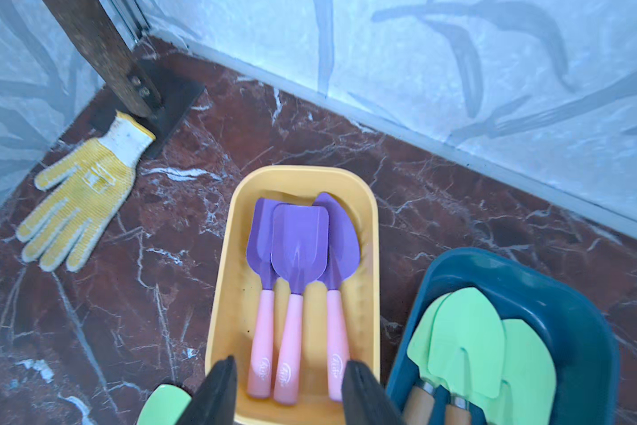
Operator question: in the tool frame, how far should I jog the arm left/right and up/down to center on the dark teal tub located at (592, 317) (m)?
0.279 m right / 0.124 m down
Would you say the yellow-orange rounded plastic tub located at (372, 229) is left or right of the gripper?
right
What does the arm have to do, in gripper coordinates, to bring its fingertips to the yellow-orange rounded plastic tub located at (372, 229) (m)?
0.088 m right / 0.081 m down / 0.214 m forward
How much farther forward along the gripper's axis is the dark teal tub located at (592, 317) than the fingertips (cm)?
14.3 cm
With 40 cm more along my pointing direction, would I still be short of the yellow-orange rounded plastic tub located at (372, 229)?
no
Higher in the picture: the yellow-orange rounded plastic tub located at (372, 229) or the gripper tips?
the yellow-orange rounded plastic tub located at (372, 229)
